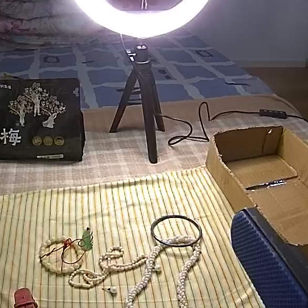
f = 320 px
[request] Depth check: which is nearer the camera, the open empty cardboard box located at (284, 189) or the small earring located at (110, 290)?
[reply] The small earring
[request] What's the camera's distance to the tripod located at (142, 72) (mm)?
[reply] 541 millimetres
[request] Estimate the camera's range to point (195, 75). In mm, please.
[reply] 989 millimetres
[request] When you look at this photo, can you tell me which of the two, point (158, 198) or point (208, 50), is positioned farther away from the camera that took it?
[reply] Point (208, 50)
